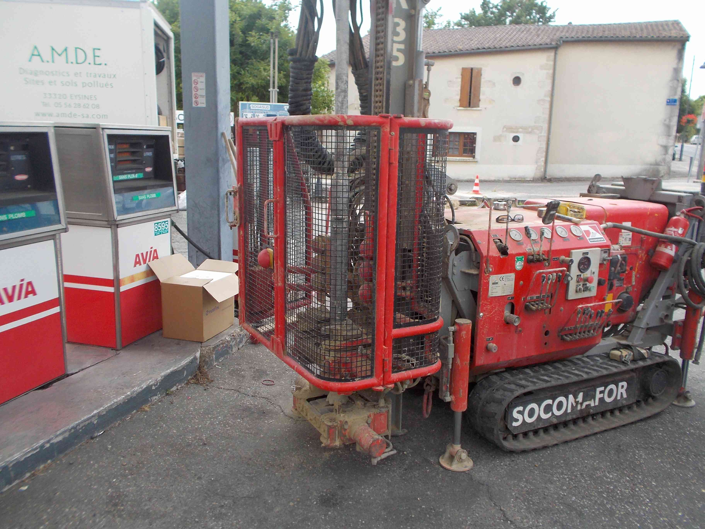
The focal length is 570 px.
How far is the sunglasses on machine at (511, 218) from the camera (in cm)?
406.2
